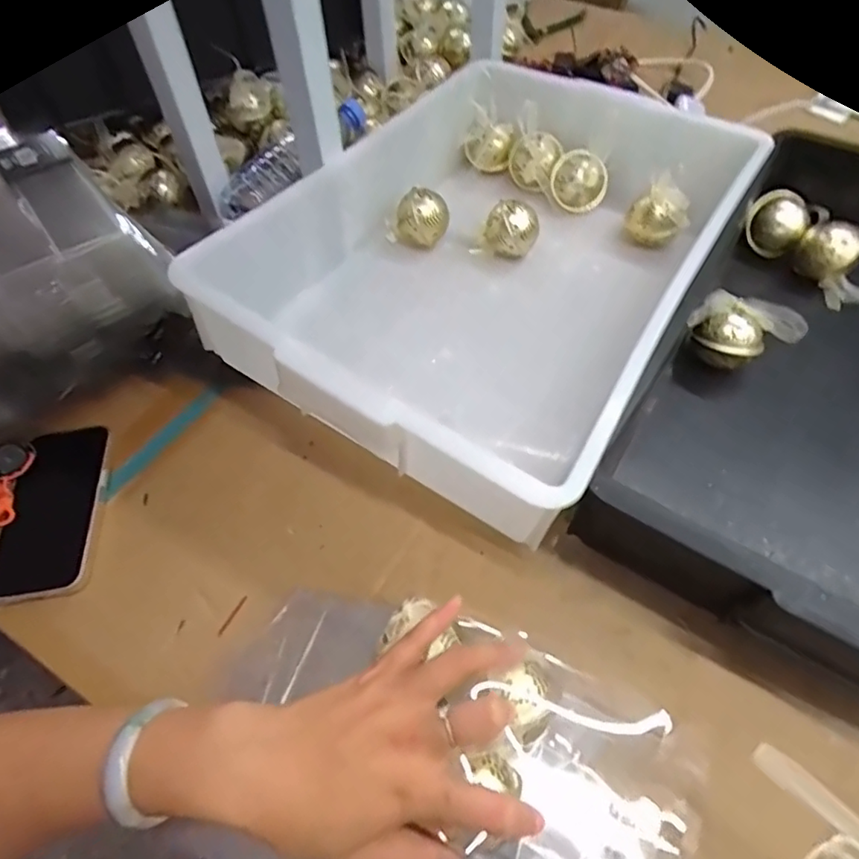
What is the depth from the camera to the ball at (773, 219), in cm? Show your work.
Edge pixels: (777, 188), (777, 258)
True span across the line of sight ≈ 7.3 cm
Span in the image = 258 − 188 = 70 px
Focal length ≈ 580 px
Depth = focal length × true span / span in the image = 580 × 7.3 / 70 = 60.5 cm
